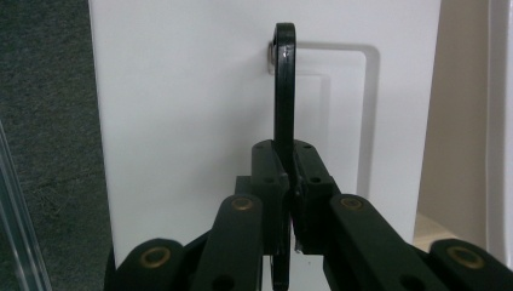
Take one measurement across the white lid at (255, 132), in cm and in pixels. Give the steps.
Real size ≈ 22.5 cm
Edges: (102, 132), (424, 132)
Size in the image = 424 − 102 = 322 px
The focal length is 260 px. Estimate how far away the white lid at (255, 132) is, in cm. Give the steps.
Distance from the camera = focal length × real size ÷ size in the image = 260 × 22.5 ÷ 322 = 18.2 cm
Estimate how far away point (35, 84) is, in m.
0.784
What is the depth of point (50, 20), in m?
0.767
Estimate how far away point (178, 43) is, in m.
0.161
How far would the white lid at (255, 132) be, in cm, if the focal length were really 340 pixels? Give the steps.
Distance from the camera = focal length × real size ÷ size in the image = 340 × 22.5 ÷ 322 = 23.8 cm
